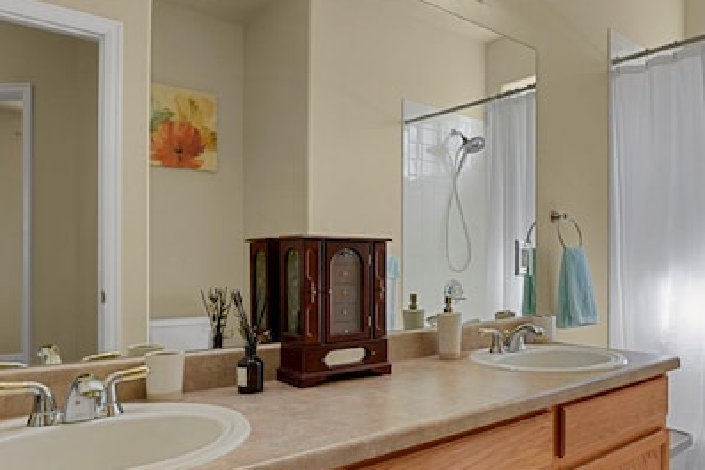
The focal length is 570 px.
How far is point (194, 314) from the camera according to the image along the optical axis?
1423mm

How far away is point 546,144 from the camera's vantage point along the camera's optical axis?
89.9 inches

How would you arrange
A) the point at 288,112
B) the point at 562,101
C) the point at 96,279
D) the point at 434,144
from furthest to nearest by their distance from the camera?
1. the point at 562,101
2. the point at 434,144
3. the point at 288,112
4. the point at 96,279

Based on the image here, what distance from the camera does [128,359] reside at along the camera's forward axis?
1.32 m

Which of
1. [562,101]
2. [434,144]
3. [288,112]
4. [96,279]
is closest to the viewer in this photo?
[96,279]

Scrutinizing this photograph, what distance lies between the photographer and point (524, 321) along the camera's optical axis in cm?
213

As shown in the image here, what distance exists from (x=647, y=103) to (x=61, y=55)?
233cm

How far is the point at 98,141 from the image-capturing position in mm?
1333

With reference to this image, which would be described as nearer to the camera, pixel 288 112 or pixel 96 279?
pixel 96 279

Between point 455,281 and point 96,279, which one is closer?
point 96,279

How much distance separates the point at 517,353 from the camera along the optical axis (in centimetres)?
180

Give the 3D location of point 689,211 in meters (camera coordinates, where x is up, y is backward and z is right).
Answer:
(0.11, -2.35, 1.51)

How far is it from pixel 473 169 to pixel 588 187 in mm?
751

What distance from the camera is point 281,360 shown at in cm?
146

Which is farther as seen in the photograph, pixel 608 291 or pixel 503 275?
pixel 608 291

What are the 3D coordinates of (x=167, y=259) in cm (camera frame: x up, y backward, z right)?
(-6, -140, -42)

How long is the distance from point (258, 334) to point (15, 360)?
1.61 ft

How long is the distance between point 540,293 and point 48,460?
1794 millimetres

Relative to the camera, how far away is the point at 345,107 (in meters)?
1.69

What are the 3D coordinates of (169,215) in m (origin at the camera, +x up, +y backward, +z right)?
(0.04, -1.40, -0.42)

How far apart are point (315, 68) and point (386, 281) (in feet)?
2.05

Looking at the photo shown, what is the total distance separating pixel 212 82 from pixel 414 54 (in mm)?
724

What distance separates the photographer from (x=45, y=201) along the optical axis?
4.16ft
